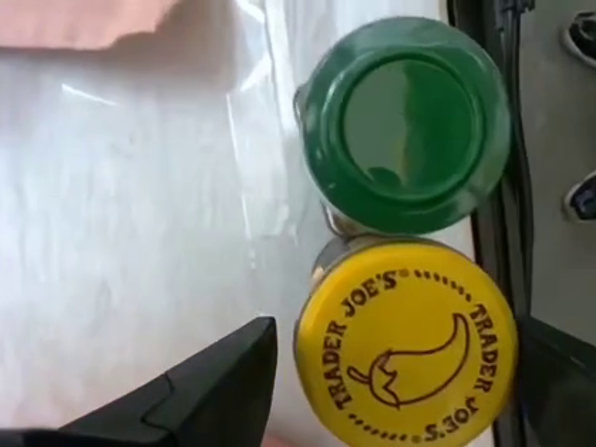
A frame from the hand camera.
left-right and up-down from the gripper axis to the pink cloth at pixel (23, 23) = left by 13.9 cm and up by 8.1 cm
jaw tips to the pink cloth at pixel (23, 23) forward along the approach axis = 9.9 cm
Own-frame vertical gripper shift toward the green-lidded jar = up
